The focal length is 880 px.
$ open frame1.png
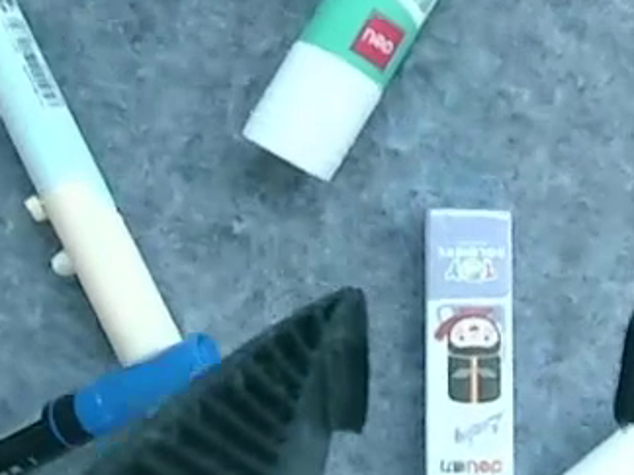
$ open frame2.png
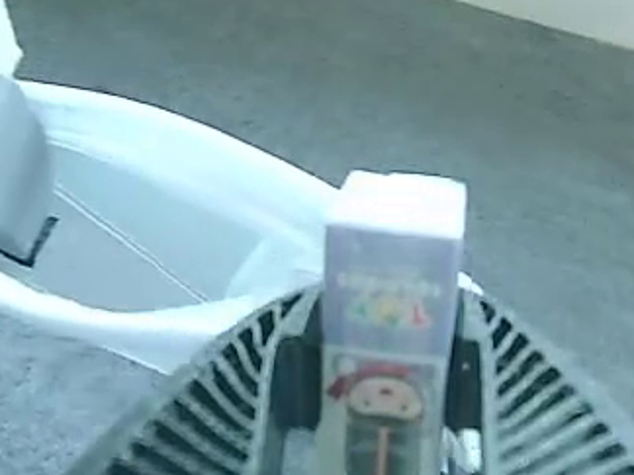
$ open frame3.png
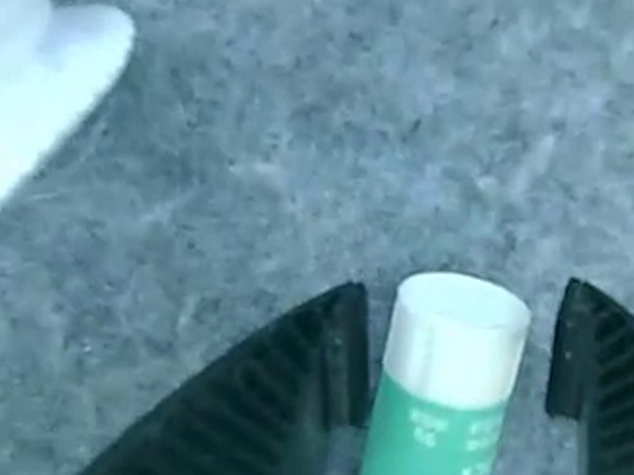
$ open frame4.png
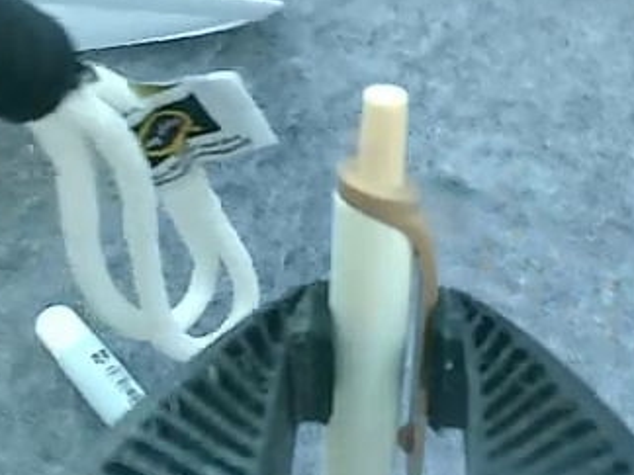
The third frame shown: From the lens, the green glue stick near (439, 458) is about thirteen centimetres away.
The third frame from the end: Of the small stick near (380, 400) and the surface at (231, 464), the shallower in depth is the surface at (231, 464).
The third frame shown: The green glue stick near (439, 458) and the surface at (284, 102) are six centimetres apart.
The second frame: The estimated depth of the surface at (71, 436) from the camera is thirty-seven centimetres.
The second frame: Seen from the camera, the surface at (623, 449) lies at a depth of nine centimetres.
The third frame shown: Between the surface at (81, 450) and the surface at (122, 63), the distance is seven centimetres.
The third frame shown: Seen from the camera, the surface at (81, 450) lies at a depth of sixteen centimetres.
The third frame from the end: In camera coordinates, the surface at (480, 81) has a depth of forty-eight centimetres.
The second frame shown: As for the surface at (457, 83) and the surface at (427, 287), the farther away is the surface at (457, 83).
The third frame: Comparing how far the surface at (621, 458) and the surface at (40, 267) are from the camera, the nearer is the surface at (621, 458).
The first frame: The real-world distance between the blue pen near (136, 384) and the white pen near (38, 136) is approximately five centimetres.
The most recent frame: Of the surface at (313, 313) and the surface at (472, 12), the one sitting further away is the surface at (472, 12).
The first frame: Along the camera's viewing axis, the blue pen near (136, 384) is seventeen centimetres out.
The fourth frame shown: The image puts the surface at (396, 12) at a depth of twenty-five centimetres.
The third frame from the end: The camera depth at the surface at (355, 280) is twelve centimetres.
